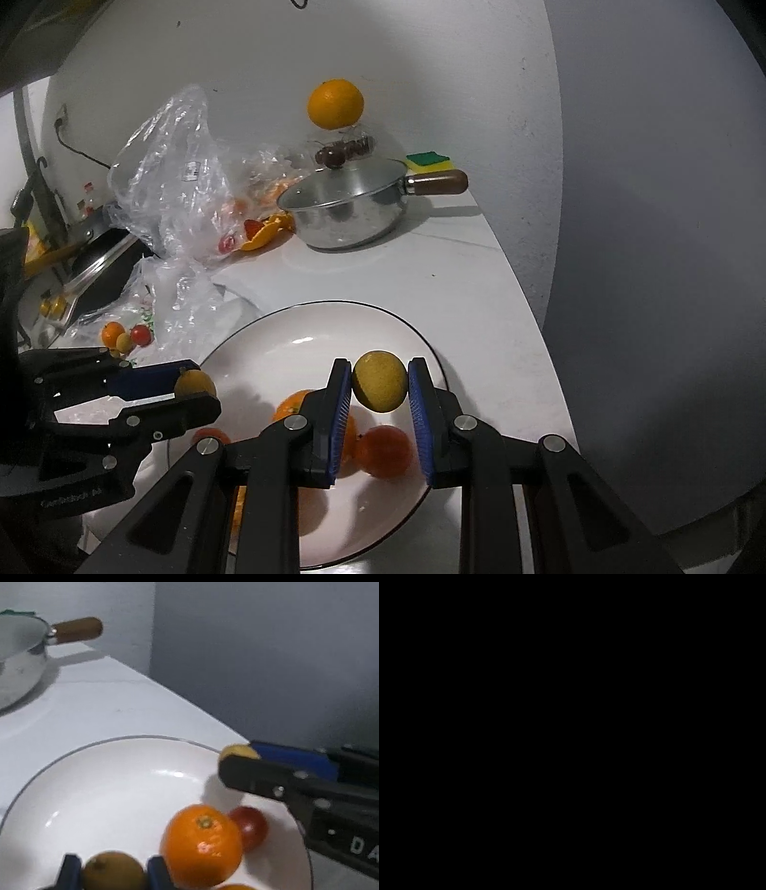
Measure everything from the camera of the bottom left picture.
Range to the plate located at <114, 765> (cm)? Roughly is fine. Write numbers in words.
twenty-one centimetres
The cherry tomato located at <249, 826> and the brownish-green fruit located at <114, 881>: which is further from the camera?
the cherry tomato
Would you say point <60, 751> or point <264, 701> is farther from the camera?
point <264, 701>
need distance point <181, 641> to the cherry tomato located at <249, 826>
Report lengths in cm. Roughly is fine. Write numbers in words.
forty-seven centimetres
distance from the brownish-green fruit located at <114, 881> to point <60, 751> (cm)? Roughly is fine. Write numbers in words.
seventeen centimetres
